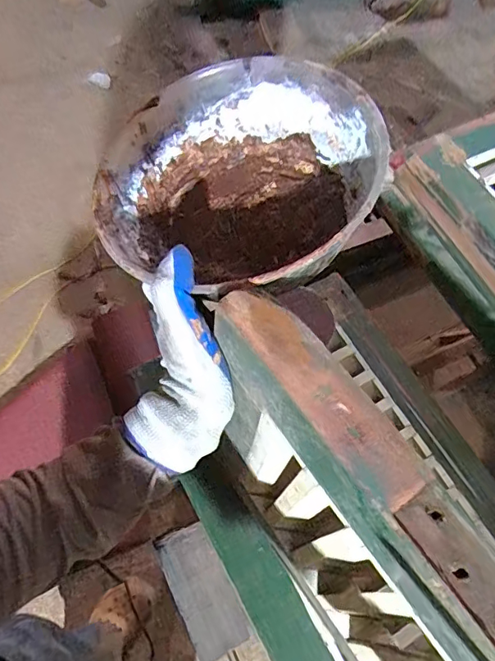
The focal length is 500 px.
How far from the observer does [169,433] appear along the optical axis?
325 millimetres

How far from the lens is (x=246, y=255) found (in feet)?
1.353

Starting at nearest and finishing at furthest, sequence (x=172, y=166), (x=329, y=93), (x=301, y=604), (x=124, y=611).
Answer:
(x=329, y=93) → (x=172, y=166) → (x=301, y=604) → (x=124, y=611)

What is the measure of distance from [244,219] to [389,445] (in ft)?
0.770

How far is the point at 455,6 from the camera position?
230.6 cm

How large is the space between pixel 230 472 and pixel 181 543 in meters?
0.172

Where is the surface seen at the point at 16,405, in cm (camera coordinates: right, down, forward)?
(-63.0, 20.5, 136.0)

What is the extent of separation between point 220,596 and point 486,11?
271.5 cm

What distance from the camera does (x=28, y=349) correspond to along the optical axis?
1.451m

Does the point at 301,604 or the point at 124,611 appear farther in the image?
the point at 124,611

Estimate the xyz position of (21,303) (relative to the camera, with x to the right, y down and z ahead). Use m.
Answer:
(-0.677, -0.080, 1.494)

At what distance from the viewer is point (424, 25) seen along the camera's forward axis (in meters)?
2.334

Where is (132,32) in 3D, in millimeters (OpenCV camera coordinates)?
(-531, -1374, 2297)

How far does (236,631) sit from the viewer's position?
586mm

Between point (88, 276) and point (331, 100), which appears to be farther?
point (88, 276)

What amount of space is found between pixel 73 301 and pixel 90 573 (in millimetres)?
750

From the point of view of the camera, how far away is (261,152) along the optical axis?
0.445m

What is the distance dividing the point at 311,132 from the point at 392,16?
2.351 meters

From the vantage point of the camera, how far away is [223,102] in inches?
16.76

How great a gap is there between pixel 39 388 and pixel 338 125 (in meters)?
1.218

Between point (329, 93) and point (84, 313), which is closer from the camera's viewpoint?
point (329, 93)

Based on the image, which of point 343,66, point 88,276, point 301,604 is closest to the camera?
point 301,604

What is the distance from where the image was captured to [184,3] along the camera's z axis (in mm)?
2230
